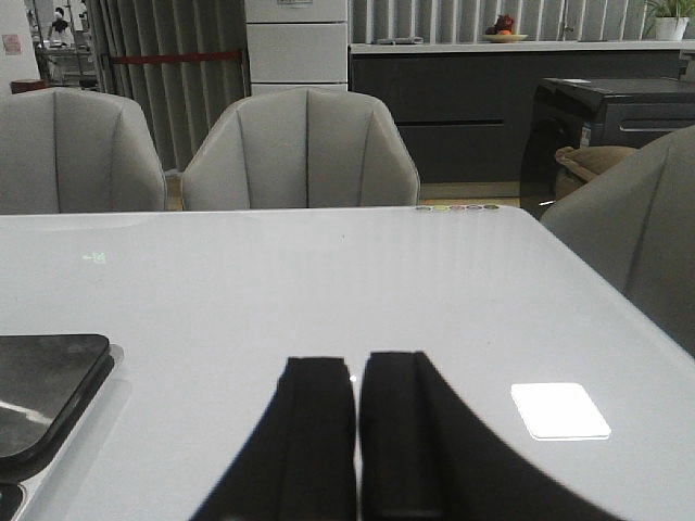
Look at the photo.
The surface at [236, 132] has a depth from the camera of 111.4 centimetres.
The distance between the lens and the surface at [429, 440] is 9.0 centimetres.
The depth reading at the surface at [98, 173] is 111.2 centimetres.
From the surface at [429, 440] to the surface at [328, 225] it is 71.9 centimetres.
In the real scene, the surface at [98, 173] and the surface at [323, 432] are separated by 115.5 centimetres, point to point.
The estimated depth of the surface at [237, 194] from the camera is 111.7 centimetres.
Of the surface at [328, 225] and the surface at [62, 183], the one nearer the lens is the surface at [328, 225].
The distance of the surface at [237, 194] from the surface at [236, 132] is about 12.8 centimetres.
